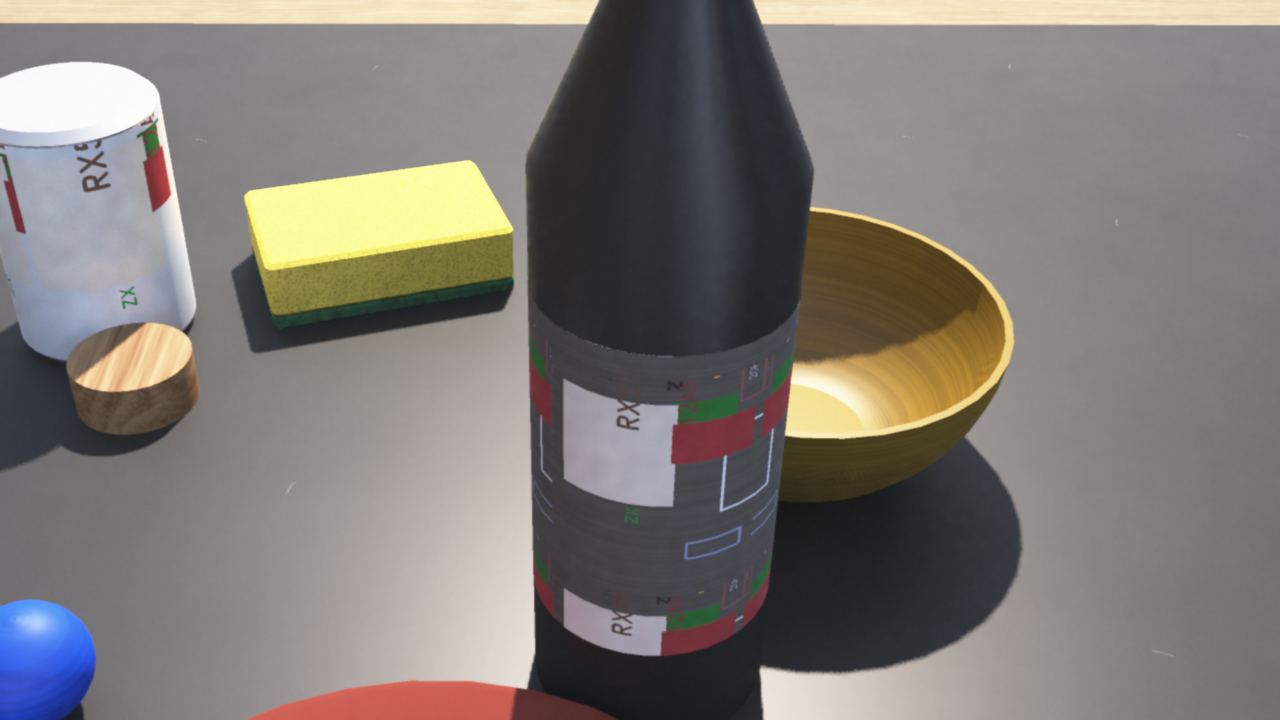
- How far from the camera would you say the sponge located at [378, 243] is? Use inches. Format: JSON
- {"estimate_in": 24.9}
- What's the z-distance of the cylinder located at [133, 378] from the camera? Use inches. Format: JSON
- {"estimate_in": 22.2}
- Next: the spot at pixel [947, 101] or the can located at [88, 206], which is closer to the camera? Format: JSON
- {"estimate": "can located at [88, 206]"}
